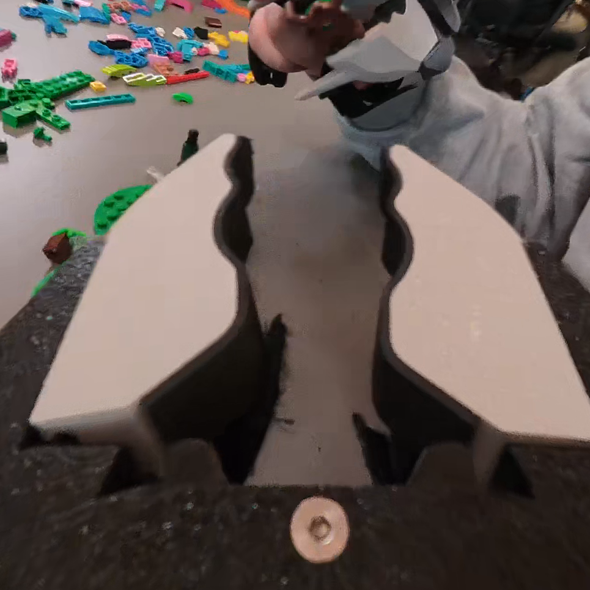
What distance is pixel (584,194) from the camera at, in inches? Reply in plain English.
Pixel (584,194) sits 12.4 in from the camera.
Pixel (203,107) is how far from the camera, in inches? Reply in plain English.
The z-distance from the camera to pixel (203,107) is 14.4 in.
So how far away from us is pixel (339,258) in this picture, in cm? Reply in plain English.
The camera is separated from pixel (339,258) by 28.8 cm.
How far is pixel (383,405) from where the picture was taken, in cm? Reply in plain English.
From where the picture was taken, pixel (383,405) is about 8.2 cm away.
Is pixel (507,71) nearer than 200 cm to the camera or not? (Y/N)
N.
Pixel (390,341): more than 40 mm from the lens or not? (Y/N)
Y.
